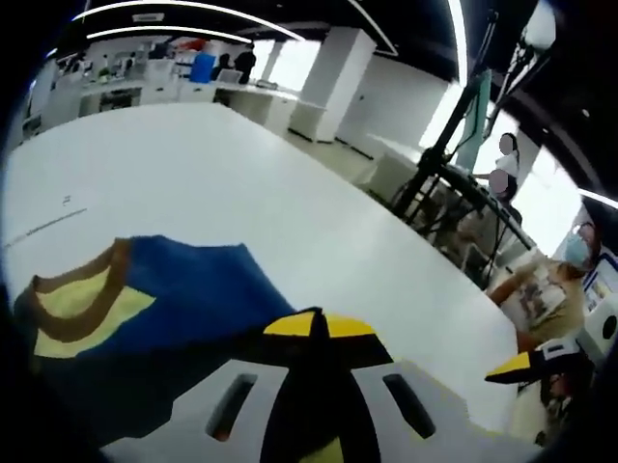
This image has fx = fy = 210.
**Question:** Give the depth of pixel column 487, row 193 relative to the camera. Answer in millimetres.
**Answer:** 302 mm

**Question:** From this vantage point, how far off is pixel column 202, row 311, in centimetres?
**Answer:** 11.5 cm

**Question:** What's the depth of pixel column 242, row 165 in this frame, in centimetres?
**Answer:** 30.9 cm

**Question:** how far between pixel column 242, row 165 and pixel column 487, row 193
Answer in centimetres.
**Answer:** 46.1 cm

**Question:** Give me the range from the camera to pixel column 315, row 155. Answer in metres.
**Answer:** 2.988 m

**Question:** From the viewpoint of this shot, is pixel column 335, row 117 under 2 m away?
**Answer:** no

